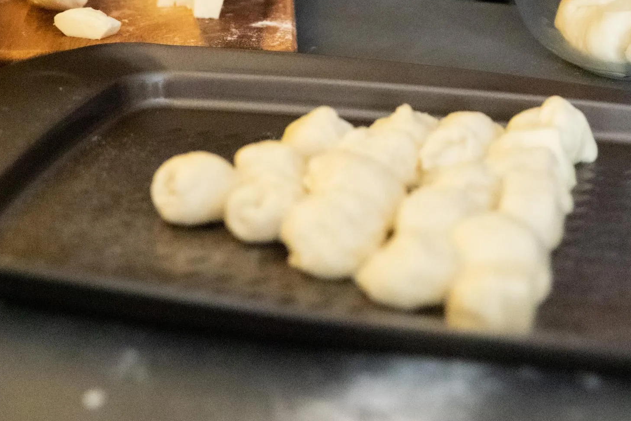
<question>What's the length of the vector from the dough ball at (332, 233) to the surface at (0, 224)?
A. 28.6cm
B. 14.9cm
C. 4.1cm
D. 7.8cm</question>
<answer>B.</answer>
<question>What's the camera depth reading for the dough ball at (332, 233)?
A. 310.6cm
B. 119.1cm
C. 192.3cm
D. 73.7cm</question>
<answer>D.</answer>
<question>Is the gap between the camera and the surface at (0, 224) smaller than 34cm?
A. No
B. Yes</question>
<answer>A.</answer>
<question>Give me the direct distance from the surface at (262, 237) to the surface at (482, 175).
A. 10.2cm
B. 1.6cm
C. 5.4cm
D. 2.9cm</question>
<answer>A.</answer>
